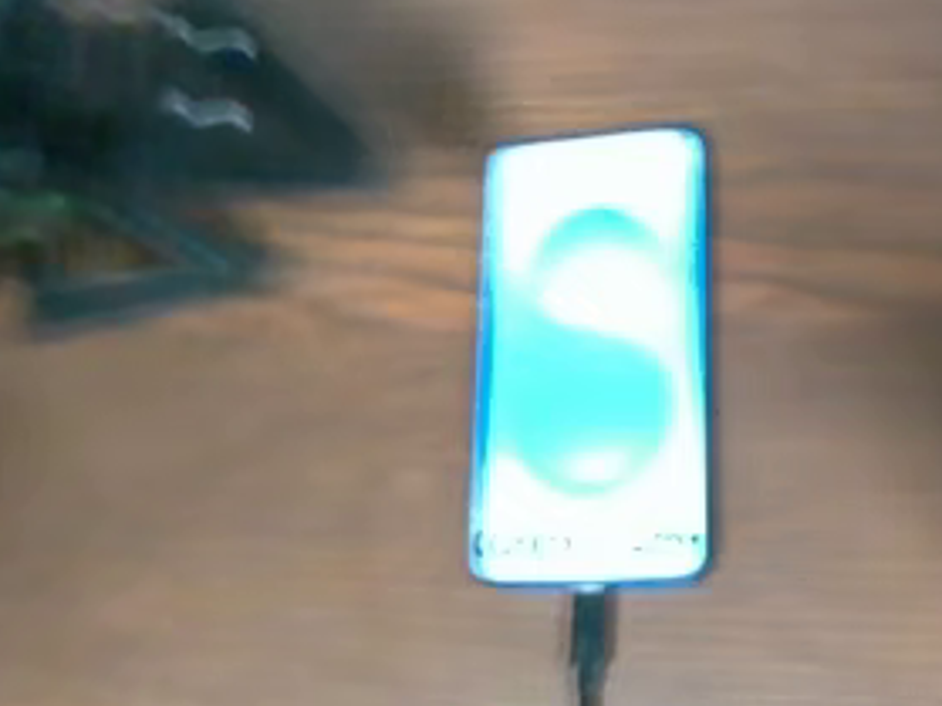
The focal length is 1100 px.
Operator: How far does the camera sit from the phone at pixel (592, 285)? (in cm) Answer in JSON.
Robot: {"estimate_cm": 36.5}
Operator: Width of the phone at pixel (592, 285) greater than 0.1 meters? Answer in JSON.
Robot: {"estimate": false}
